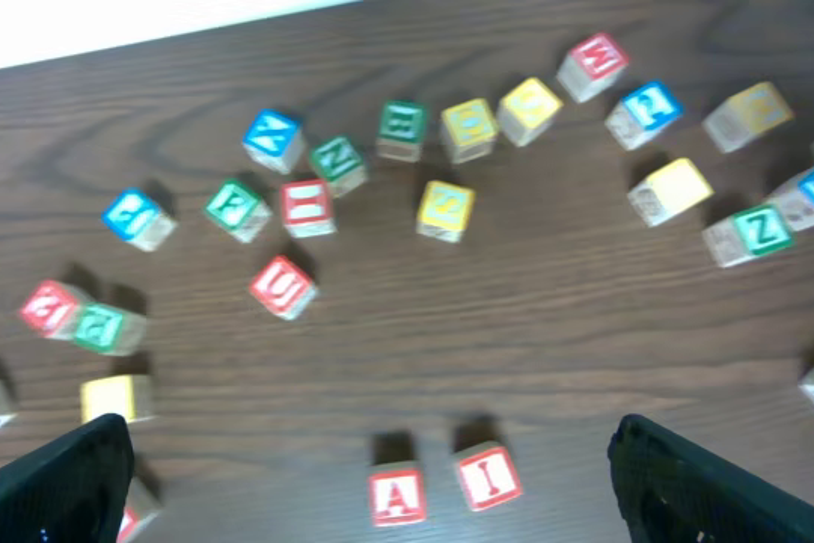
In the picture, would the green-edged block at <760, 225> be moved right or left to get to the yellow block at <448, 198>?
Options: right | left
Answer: left
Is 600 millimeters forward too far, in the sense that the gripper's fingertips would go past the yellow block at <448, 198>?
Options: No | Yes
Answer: Yes
